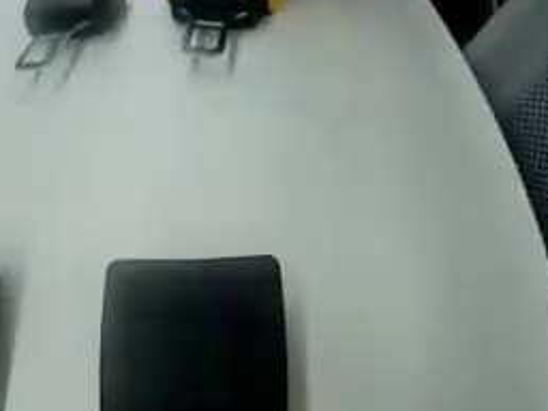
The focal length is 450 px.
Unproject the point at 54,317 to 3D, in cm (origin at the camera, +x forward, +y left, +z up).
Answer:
(13.8, 7.4, -3.9)

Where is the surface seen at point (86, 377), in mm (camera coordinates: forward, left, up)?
(129, 58, -56)

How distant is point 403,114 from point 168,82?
11.3 cm

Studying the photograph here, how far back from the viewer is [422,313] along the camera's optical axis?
155 mm

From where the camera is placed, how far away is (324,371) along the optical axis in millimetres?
140

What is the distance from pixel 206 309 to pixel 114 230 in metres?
0.070

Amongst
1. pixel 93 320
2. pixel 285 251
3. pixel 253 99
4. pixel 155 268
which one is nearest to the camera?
pixel 155 268

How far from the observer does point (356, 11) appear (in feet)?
0.849

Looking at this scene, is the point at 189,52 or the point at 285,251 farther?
the point at 189,52

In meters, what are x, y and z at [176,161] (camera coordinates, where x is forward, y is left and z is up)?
(0.180, 0.039, 0.018)

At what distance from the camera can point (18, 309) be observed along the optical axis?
0.451ft

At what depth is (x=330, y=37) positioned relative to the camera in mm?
239

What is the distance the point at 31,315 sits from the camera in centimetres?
13.7

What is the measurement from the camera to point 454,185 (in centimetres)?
19.0

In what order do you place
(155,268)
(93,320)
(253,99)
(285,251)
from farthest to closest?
(253,99)
(285,251)
(93,320)
(155,268)

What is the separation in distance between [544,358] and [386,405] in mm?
72

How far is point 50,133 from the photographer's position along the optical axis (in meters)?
0.183

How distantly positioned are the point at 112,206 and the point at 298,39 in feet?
0.451

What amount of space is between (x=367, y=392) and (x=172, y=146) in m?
0.122

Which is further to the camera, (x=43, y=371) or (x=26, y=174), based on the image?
(x=26, y=174)

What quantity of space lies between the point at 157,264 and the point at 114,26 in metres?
0.176

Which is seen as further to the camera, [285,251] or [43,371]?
[285,251]

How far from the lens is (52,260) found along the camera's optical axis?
0.150 metres
